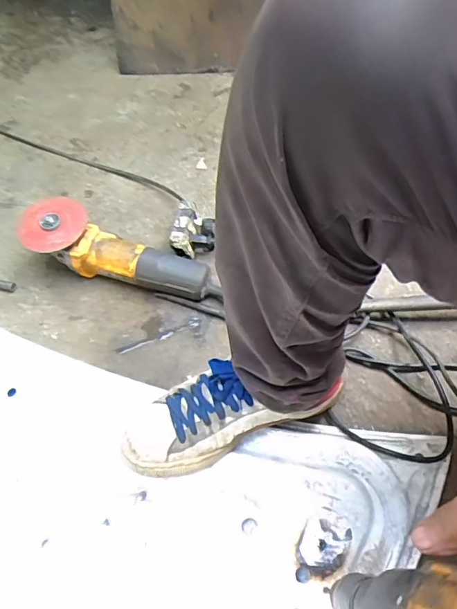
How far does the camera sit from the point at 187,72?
3.489 ft

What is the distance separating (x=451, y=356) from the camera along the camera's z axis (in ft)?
2.137

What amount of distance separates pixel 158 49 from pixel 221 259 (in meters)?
0.835

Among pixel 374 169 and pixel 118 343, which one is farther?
pixel 118 343

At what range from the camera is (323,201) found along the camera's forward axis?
26.9cm

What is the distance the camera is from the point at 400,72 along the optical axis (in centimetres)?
20.1

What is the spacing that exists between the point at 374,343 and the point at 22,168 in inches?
29.06

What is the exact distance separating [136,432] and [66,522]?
0.423 feet

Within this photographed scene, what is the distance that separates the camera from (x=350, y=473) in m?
0.558

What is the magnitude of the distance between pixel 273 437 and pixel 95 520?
233mm

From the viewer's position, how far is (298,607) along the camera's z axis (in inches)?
18.56

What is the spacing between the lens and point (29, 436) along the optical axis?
648mm

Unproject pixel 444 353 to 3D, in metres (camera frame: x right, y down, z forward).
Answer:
(0.294, 0.067, 0.654)

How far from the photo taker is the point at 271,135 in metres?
0.241

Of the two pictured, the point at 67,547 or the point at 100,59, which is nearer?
the point at 67,547

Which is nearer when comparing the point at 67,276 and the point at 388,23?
the point at 388,23

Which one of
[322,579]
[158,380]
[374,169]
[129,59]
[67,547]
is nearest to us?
[374,169]

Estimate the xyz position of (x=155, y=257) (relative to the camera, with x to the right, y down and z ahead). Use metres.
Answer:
(-0.108, -0.069, 0.707)

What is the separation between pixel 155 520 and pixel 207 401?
0.153 m

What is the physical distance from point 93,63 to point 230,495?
1017 mm

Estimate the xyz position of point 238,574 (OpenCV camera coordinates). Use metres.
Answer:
(0.011, 0.290, 0.516)

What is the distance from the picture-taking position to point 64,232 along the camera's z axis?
0.711m

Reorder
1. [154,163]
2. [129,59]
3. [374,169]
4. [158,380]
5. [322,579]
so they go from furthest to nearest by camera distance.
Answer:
[129,59] → [154,163] → [158,380] → [322,579] → [374,169]
